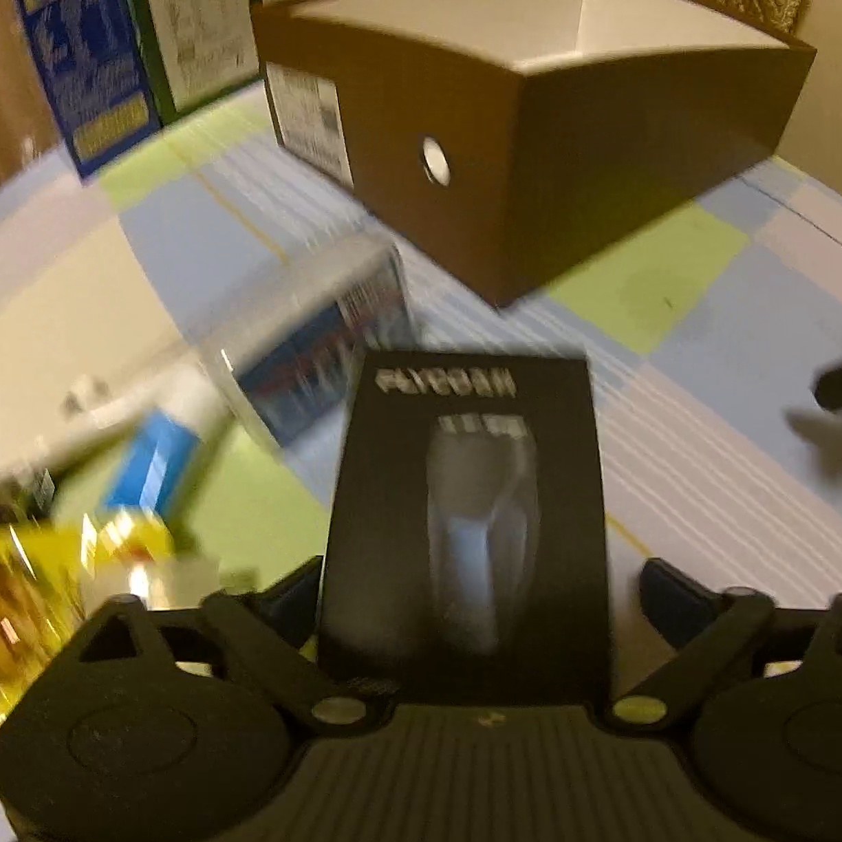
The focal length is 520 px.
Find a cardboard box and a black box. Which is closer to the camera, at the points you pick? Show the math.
Cardboard box: at (515, 137), depth ~ 15.4 cm
Black box: at (466, 582), depth ~ 12.4 cm
Compare the depths: 12.4 < 15.4
Closer to the camera: black box
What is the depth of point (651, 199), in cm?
25.2
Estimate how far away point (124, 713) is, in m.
0.049
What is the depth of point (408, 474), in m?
0.139
